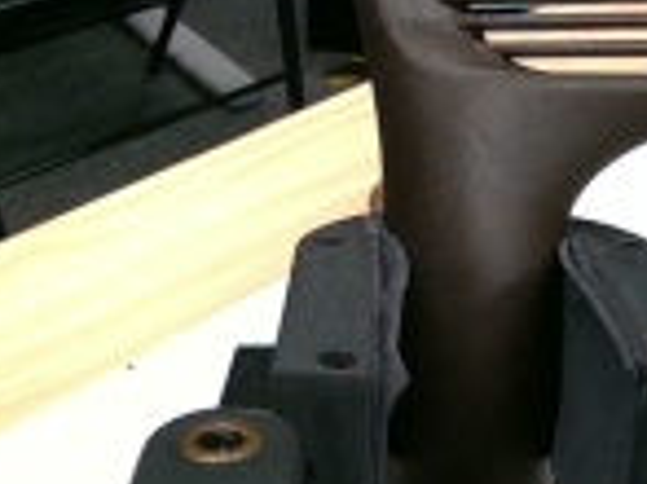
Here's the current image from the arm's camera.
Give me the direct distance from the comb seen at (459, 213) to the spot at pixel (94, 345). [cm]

Around 25.0 centimetres

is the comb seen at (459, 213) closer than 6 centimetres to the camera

No

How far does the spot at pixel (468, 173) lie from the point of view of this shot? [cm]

Around 9.7 centimetres

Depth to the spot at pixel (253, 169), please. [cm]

Around 39.7 centimetres

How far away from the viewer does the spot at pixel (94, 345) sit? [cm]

Around 32.7 centimetres

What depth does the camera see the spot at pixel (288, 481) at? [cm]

Around 6.9 centimetres

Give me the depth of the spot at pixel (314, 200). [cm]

Around 38.2 centimetres

